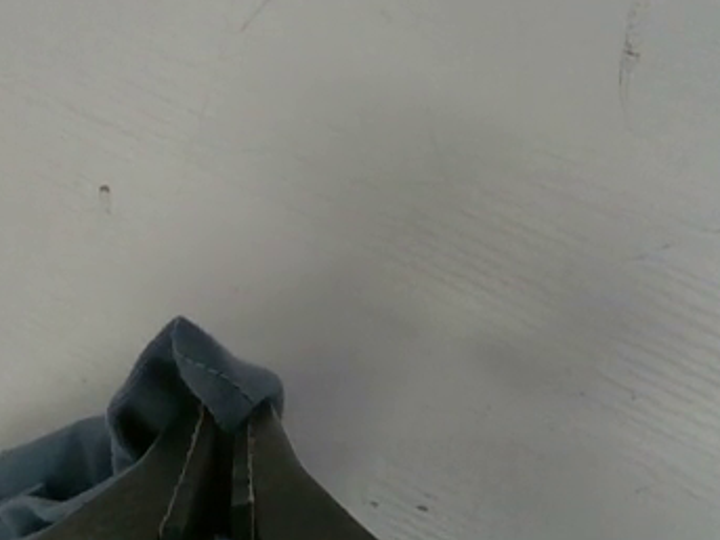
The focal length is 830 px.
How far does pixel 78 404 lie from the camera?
0.939 ft

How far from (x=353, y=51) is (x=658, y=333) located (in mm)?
125

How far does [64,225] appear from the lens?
29.0 centimetres

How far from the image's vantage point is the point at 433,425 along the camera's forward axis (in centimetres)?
25.5

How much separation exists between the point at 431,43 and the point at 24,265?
164 mm

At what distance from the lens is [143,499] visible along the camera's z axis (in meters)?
0.089

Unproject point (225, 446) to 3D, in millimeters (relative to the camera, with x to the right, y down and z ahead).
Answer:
(-19, 25, 116)

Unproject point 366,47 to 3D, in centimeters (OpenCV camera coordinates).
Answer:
(0.1, -7.0, 26.6)

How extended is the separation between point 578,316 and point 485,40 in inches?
3.41

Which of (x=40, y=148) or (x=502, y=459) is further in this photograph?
(x=40, y=148)

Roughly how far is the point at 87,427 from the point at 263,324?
0.235ft

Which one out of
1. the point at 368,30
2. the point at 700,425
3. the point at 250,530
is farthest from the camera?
the point at 368,30

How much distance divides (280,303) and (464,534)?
0.093 metres

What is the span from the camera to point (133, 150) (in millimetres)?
285

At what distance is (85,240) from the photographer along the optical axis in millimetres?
288

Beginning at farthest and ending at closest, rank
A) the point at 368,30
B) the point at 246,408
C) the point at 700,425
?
the point at 368,30 > the point at 700,425 > the point at 246,408

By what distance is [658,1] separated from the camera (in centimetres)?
24.6

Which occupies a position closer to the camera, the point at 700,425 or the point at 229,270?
the point at 700,425

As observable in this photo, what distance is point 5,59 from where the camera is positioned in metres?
0.299

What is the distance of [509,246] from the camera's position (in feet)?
0.828

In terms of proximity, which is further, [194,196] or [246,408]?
[194,196]

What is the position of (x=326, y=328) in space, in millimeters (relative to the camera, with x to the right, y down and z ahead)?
(-11, 19, 265)

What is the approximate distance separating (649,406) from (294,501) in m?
0.175
